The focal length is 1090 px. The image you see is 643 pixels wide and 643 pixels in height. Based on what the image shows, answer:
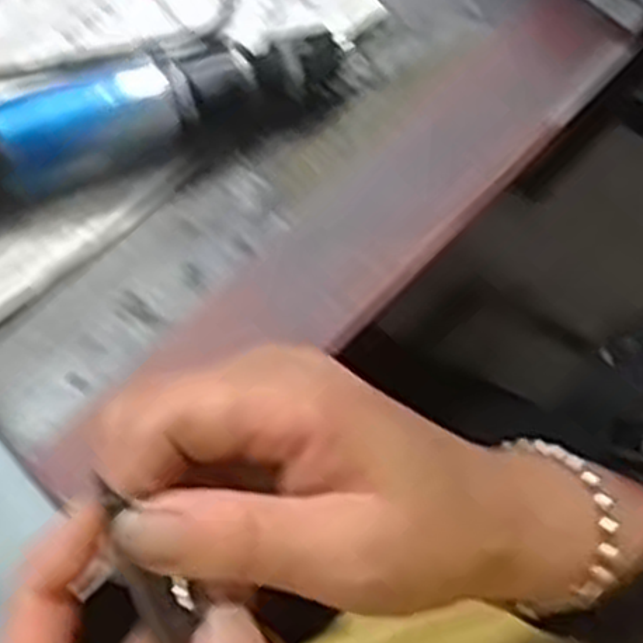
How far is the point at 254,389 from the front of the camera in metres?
0.28

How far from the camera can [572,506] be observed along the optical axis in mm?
331

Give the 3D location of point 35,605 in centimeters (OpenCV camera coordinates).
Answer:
(-7.0, 7.0, 26.9)

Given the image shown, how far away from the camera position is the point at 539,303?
119.4 centimetres

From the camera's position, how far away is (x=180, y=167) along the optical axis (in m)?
0.45

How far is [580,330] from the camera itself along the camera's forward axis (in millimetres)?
1198

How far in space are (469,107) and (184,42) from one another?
0.420 ft

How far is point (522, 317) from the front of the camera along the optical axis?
3.923ft

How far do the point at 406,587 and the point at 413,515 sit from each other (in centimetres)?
1.7

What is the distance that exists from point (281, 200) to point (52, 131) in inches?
3.98

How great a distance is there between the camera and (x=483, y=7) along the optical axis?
502 mm

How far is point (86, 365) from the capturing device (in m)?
0.42

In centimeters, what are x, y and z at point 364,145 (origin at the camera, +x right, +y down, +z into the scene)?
(1.8, -7.6, 47.3)

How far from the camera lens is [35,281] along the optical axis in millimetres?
419

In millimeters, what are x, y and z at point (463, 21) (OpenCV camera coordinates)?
(63, -136, 498)
